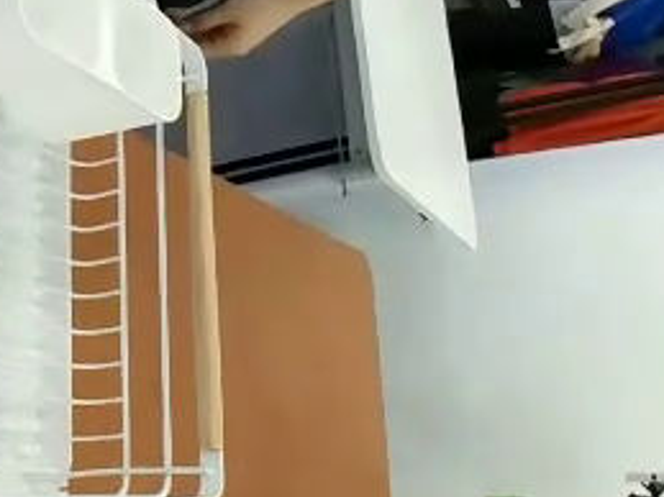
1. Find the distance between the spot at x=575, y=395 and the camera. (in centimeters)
191.2 centimeters
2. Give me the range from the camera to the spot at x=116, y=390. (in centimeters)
69.2 centimeters
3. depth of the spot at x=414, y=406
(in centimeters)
200.9 centimeters
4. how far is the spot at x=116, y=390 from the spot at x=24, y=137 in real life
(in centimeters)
20.5 centimeters
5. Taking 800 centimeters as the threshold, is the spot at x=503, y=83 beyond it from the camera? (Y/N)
N
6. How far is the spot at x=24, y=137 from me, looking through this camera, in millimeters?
640 millimeters
